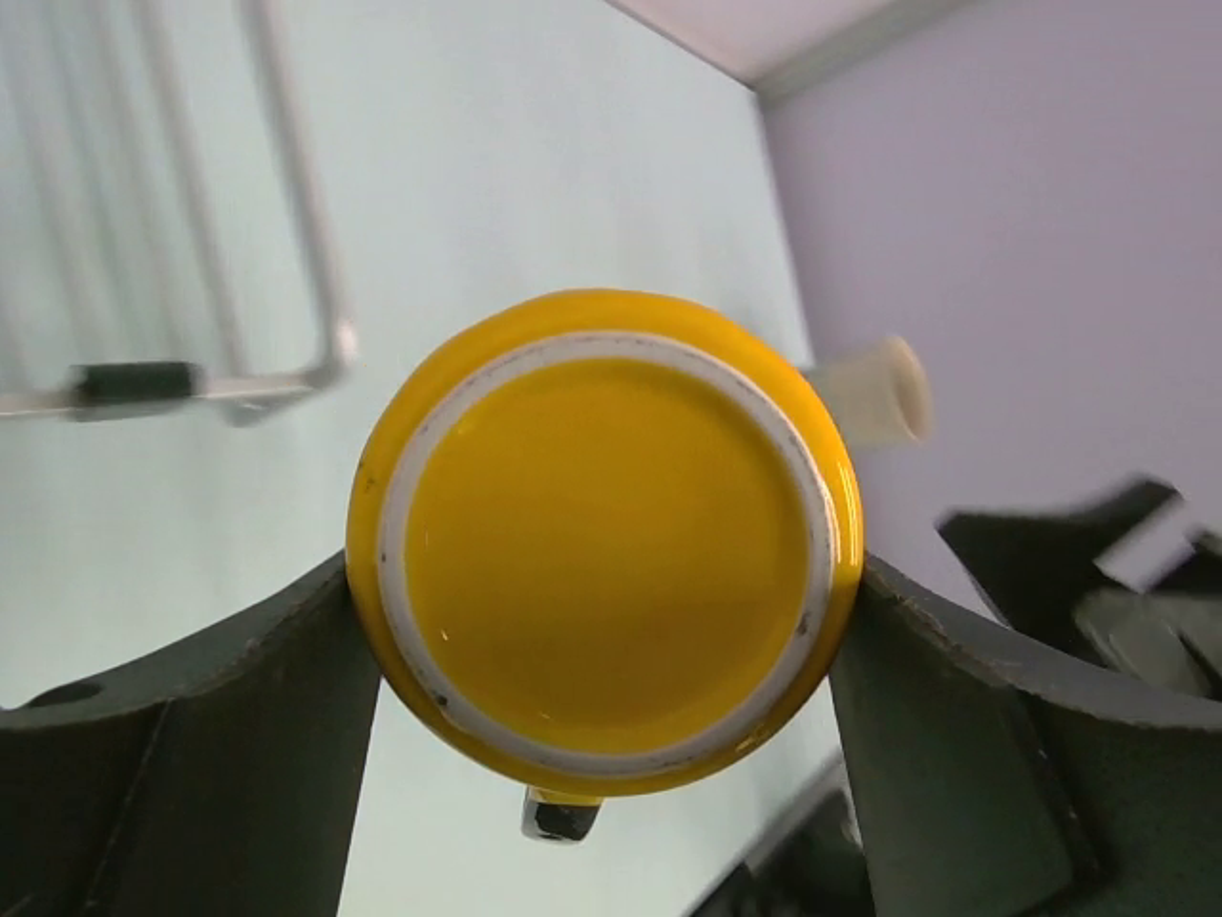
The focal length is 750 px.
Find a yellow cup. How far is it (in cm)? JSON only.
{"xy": [604, 514], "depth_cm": 11.7}
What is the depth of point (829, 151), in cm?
83.4
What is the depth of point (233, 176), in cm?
34.9
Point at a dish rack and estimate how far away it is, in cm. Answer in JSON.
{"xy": [41, 67], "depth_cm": 29.4}
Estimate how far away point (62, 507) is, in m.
0.275
